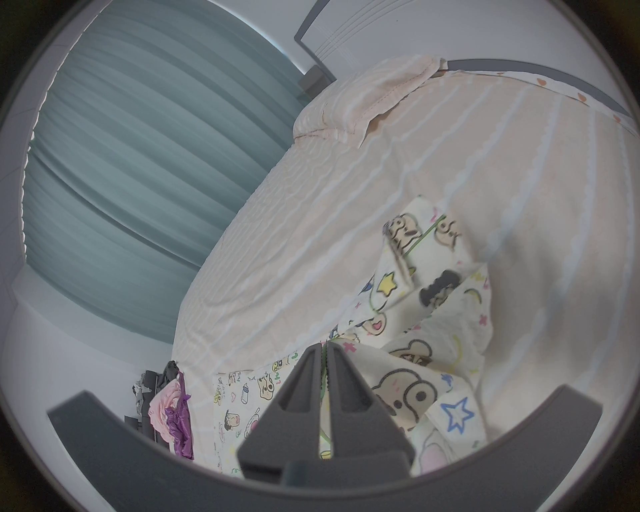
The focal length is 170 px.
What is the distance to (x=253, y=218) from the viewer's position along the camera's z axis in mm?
680

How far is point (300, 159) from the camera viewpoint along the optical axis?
0.61 metres

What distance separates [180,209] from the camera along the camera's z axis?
1.08 m

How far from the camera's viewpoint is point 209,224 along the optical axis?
1.24 meters

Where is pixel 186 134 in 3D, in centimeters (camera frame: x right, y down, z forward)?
(-89.3, -82.5, 82.5)

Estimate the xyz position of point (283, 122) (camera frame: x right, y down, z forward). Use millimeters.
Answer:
(-265, -988, 1058)

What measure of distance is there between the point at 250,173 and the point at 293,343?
1.28 metres

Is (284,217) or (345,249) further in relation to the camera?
(284,217)

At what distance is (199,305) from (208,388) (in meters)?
0.48

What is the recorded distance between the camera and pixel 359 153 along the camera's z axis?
346mm

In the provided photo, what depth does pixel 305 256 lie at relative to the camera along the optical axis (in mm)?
309

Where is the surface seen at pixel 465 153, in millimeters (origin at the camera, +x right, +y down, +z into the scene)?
(207, -145, 173)

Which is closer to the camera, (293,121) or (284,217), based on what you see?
(284,217)

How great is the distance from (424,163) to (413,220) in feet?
0.39

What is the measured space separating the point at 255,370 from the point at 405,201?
14.03 inches

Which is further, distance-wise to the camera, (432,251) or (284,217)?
(284,217)

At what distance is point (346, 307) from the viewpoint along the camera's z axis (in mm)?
204

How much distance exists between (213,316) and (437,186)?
0.67m

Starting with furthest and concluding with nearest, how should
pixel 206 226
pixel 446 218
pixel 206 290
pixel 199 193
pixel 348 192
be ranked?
pixel 206 226, pixel 199 193, pixel 206 290, pixel 348 192, pixel 446 218

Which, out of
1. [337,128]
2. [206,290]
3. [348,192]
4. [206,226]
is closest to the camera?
[348,192]

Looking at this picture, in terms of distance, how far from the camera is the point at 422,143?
0.772 ft

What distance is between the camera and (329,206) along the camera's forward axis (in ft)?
1.08

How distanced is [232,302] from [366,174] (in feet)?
1.51
